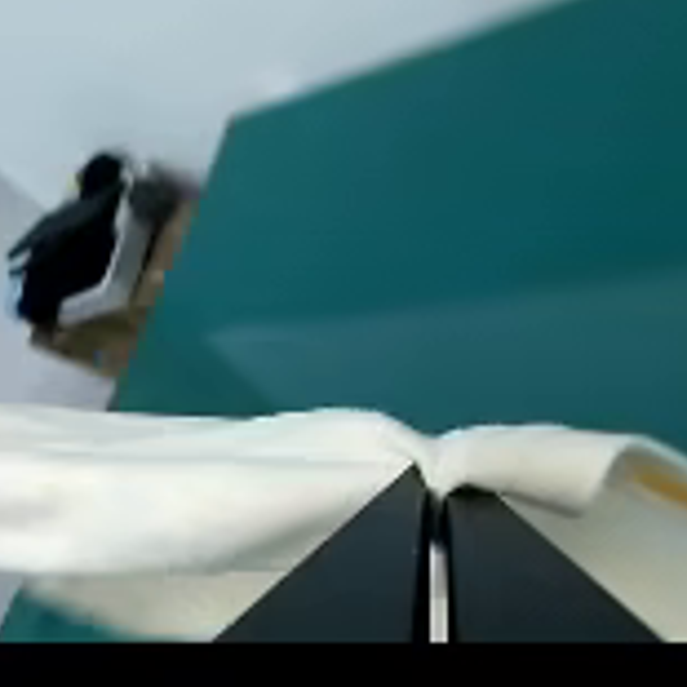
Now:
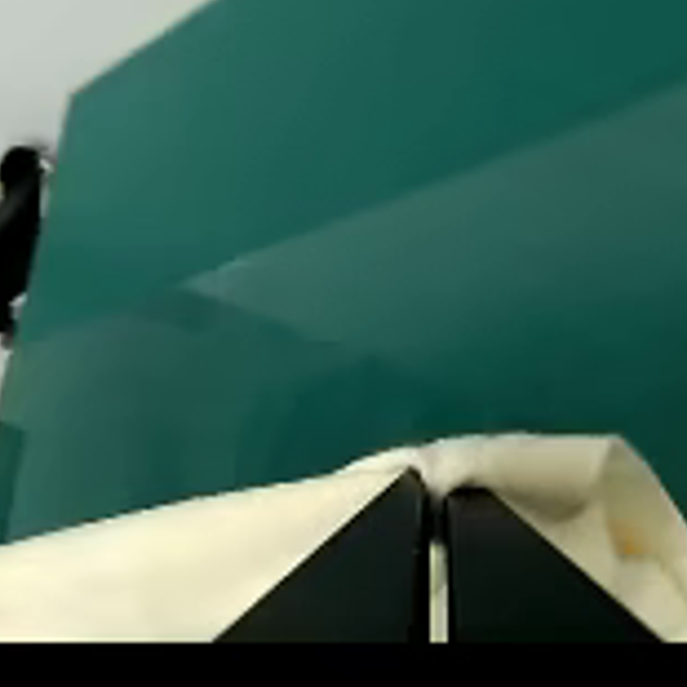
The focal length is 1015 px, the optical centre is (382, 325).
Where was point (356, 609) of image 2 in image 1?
on the gripper
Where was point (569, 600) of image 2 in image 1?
on the gripper
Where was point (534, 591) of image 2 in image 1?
on the gripper
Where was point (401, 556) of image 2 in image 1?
on the gripper
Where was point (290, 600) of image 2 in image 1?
on the gripper
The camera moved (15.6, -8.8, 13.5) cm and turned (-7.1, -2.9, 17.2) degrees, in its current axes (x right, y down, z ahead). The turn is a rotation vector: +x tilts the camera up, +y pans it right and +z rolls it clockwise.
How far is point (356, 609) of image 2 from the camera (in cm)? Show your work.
In image 1: it moves with the camera, so can't triangulate
Depth ≈ 11.4 cm
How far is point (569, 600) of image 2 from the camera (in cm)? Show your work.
In image 1: it moves with the camera, so can't triangulate
Depth ≈ 11.4 cm
